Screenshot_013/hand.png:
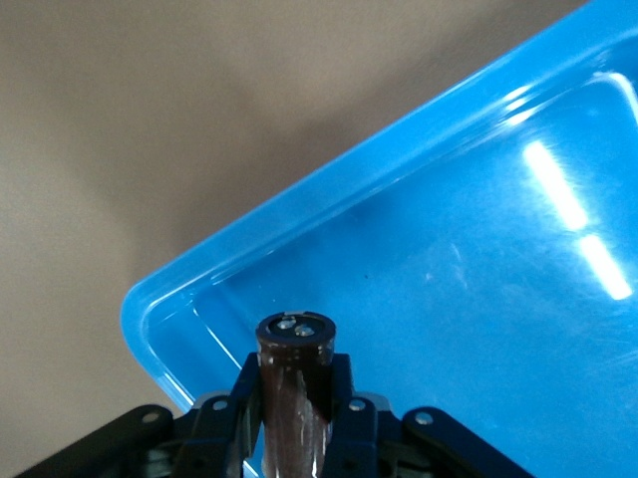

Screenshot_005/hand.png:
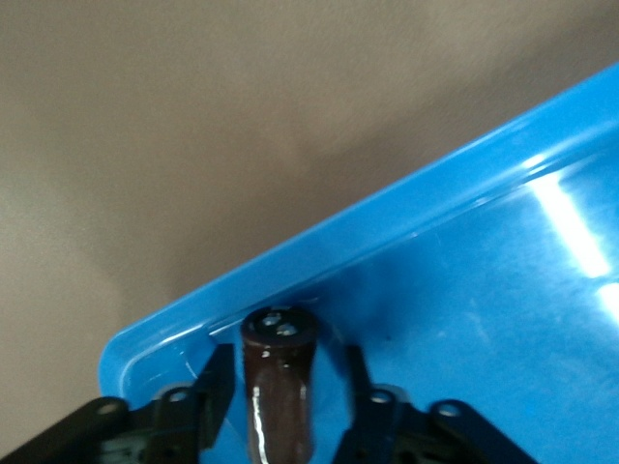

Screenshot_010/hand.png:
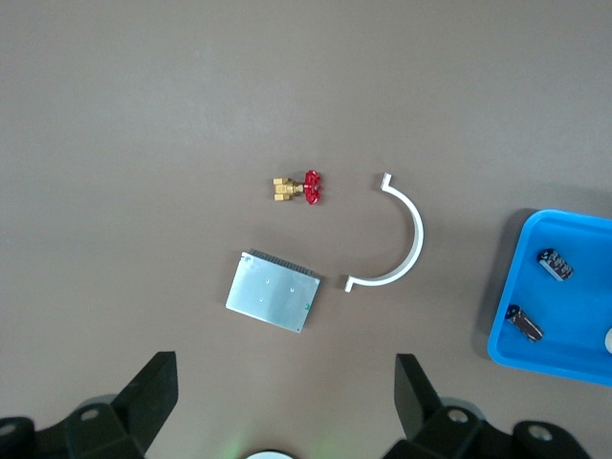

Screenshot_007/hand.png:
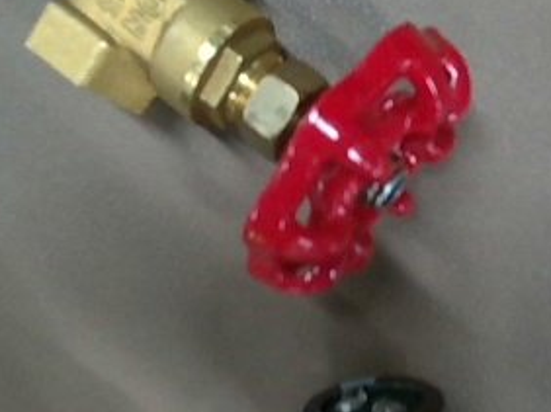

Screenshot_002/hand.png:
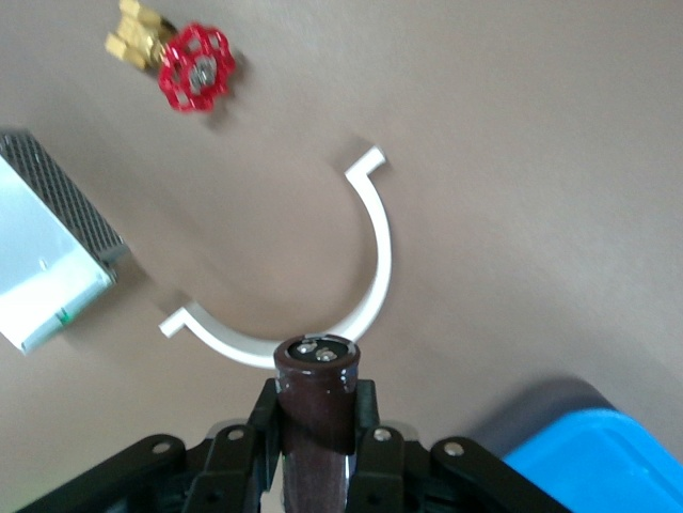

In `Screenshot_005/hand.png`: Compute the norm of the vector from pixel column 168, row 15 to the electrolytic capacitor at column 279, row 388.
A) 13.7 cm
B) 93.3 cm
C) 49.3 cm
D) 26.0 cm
A)
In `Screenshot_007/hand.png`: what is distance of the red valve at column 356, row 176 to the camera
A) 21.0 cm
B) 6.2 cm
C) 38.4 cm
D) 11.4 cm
D)
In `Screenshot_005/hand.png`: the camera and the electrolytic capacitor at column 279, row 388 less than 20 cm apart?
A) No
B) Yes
B)
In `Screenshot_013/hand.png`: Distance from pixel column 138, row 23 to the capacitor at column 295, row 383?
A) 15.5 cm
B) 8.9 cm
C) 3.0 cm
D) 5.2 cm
A)
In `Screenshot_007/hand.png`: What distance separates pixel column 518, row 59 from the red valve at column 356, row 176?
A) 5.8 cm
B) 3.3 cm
A)
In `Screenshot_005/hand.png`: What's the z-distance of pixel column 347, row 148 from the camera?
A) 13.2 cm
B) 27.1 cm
A)
